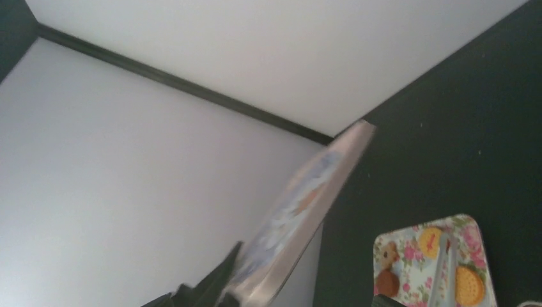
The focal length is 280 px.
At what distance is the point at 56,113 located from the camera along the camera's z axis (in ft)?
2.400

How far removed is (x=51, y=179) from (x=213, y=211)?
0.410 m

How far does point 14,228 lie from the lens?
622 millimetres

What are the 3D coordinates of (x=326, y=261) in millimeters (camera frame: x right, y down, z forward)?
(154, 280, 719)

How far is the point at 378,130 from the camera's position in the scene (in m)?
0.699

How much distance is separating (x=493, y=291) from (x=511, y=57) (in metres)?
0.347

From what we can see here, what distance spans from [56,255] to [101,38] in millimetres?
575

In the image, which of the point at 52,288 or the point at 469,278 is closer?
the point at 469,278

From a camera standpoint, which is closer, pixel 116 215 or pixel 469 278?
pixel 469 278

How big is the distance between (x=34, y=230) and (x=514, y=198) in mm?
913

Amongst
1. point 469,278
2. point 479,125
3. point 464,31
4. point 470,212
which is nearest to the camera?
point 469,278

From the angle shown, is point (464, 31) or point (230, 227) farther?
point (230, 227)

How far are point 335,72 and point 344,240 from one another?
1.365 ft

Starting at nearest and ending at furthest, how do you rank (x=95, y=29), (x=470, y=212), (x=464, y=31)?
1. (x=470, y=212)
2. (x=464, y=31)
3. (x=95, y=29)

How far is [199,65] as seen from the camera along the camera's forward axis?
778 mm

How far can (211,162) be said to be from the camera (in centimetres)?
82.8

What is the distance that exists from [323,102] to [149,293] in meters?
0.679

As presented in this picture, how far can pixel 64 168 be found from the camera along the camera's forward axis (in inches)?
27.35

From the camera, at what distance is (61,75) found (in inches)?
30.27

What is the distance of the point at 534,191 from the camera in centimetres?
34.1

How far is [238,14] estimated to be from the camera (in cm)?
59.4

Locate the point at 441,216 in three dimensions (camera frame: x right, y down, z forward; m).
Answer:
(0.286, 0.102, 0.450)

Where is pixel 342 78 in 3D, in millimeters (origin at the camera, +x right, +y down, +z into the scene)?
(191, -191, 702)
